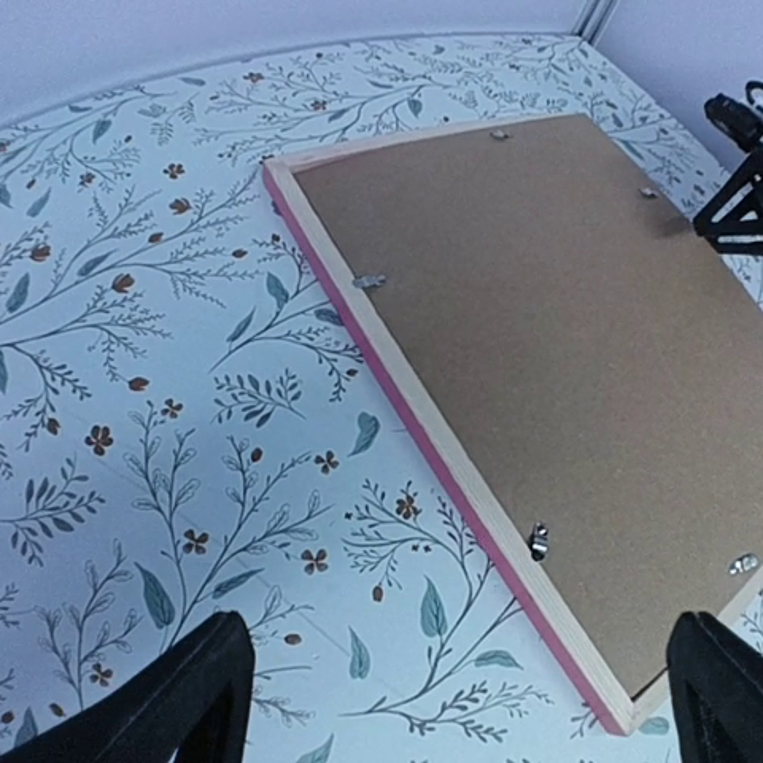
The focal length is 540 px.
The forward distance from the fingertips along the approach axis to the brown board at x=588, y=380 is 0.252 m.
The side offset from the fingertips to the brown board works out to 0.084 m right.
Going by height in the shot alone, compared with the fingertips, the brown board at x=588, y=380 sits higher.
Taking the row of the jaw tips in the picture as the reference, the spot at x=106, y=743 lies below it.
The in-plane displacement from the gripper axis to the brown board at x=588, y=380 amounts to 0.084 m right and 0.067 m down.
